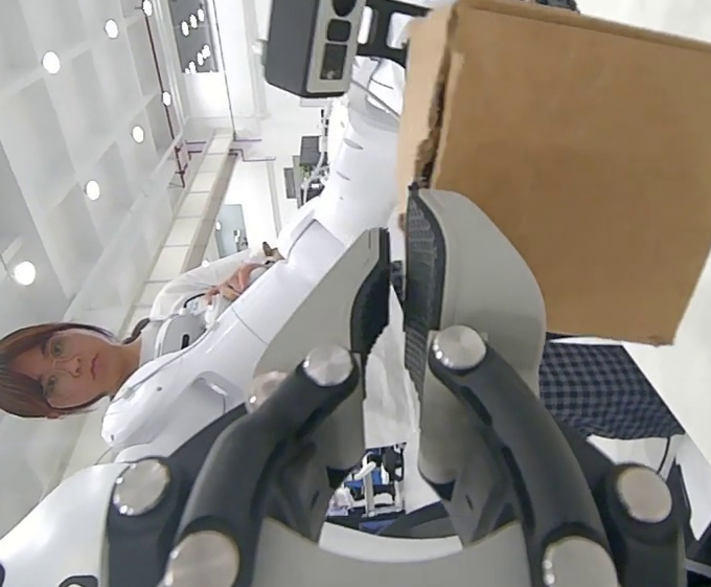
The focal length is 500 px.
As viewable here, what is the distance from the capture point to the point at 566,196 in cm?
14.6

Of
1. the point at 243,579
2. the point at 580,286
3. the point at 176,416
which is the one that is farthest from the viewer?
the point at 176,416

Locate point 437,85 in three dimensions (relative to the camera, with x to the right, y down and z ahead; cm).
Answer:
(2.4, -6.2, 14.1)

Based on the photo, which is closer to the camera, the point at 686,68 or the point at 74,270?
the point at 686,68

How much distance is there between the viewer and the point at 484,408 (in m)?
0.08

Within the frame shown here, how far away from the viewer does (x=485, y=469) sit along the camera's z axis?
8.0 centimetres

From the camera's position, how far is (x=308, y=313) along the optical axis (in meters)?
0.10

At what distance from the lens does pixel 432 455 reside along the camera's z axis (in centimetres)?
9.3

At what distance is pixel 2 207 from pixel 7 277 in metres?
0.63

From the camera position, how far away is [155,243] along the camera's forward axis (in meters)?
6.56

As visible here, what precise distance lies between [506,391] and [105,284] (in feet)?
21.19

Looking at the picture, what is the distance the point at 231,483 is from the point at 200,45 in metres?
7.39

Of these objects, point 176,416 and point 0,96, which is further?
point 0,96

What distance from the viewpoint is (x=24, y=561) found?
0.43 metres

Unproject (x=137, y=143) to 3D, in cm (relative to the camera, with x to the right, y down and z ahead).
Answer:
(-278.7, -190.9, 646.1)

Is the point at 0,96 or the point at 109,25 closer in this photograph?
the point at 0,96

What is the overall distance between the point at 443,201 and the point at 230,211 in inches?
260.31

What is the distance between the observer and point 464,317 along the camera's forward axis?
9.8cm

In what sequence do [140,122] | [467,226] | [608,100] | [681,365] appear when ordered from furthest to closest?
[140,122]
[681,365]
[608,100]
[467,226]

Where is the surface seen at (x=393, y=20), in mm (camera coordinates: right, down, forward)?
(20, -154, 264)

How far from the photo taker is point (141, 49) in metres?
6.35

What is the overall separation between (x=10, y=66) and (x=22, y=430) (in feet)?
10.52

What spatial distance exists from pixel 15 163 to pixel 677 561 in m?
5.70
